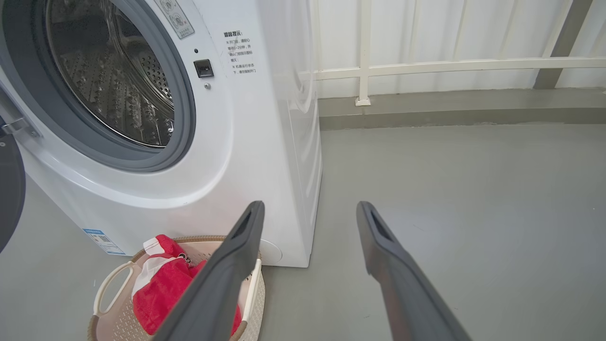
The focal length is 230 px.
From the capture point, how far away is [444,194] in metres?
0.70

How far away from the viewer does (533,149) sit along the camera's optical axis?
0.81 m

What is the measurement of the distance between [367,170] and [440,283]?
1.436 feet

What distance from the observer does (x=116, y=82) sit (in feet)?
1.95

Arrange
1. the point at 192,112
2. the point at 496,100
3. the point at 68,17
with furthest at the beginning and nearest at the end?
the point at 496,100 → the point at 68,17 → the point at 192,112

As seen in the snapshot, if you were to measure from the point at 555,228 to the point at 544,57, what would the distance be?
3.053 feet

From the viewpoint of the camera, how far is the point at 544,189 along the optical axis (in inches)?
25.59

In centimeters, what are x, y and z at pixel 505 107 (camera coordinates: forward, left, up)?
(99.2, -90.0, 27.7)

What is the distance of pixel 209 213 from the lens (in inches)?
18.19

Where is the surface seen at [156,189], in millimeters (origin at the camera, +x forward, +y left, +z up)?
(470, 296, -40)

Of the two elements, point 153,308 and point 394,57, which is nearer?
point 153,308

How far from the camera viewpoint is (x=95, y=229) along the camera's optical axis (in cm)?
57.3

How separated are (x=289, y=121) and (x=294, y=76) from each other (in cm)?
9.6

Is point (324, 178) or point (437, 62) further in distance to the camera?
point (437, 62)

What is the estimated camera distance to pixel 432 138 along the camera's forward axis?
98.0 cm

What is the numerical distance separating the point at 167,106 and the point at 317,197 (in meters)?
0.55

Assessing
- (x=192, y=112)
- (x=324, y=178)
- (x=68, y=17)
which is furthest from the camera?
(x=324, y=178)

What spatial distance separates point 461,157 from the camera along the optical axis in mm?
845

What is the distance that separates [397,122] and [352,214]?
62.4cm

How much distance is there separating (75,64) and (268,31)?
53.1cm

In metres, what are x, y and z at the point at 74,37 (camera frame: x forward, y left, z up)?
(0.507, 0.527, 0.308)

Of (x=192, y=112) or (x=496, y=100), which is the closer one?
(x=192, y=112)

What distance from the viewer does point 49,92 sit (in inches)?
15.63
